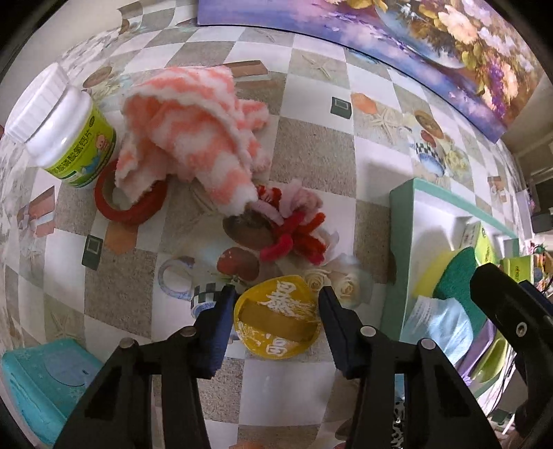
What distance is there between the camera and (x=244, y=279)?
0.434ft

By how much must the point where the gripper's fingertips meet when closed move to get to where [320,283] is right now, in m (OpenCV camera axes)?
(0.030, -0.004, 0.008)

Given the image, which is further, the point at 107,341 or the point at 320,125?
the point at 320,125

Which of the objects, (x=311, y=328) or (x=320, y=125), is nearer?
(x=311, y=328)

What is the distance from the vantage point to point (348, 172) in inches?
6.09

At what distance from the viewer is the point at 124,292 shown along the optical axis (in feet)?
0.39

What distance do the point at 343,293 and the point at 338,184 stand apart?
80 mm

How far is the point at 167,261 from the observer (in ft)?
0.42

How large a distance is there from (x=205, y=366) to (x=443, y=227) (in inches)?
8.70

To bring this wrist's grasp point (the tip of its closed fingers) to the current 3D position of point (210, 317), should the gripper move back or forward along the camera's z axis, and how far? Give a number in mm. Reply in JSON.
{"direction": "back", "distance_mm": 45}

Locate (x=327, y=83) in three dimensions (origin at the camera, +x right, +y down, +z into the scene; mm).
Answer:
(53, -156, 169)

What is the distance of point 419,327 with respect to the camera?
105 millimetres

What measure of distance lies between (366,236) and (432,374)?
0.12m

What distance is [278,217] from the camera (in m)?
0.12

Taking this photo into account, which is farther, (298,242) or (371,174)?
(371,174)

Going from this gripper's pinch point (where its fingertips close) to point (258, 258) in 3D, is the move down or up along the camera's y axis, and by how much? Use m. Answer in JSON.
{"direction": "up", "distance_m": 0.021}

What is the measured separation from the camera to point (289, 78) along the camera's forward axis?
16.4cm

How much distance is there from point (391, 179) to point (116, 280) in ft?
0.77

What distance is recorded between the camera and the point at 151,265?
125mm

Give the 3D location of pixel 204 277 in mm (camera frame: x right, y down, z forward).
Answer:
(-46, 26, 129)

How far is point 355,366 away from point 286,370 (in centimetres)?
8.3

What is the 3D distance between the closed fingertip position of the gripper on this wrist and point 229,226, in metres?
0.05

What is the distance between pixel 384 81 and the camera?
18.7 centimetres

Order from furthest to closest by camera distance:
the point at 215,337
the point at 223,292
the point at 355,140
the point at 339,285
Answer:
the point at 355,140
the point at 339,285
the point at 223,292
the point at 215,337

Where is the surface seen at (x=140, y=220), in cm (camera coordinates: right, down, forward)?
(-9.2, -1.1, 12.3)

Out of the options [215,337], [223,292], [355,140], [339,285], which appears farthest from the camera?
[355,140]

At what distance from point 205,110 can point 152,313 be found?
127mm
